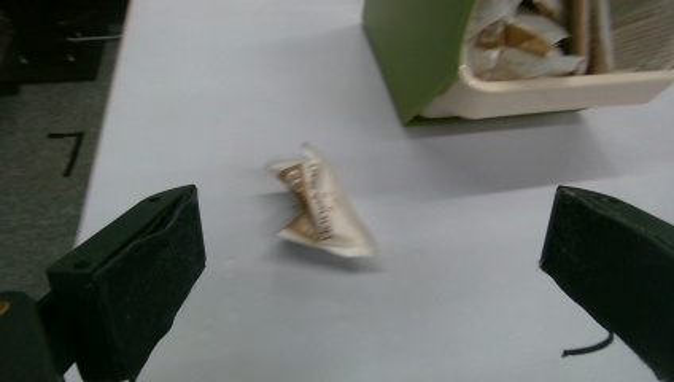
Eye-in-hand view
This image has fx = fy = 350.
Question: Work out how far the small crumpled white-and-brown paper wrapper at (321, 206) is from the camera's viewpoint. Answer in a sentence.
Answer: The range from the camera to the small crumpled white-and-brown paper wrapper at (321, 206) is 0.161 m.

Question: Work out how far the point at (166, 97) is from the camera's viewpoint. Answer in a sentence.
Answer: The range from the camera to the point at (166, 97) is 0.219 m.

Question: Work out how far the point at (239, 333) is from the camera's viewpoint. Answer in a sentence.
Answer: The range from the camera to the point at (239, 333) is 0.149 m.

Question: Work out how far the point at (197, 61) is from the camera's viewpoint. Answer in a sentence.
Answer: The range from the camera to the point at (197, 61) is 0.240 m.

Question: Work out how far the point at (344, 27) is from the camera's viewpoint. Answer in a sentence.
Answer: The range from the camera to the point at (344, 27) is 0.275 m.

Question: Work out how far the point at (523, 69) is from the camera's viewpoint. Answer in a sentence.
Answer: The range from the camera to the point at (523, 69) is 0.155 m.

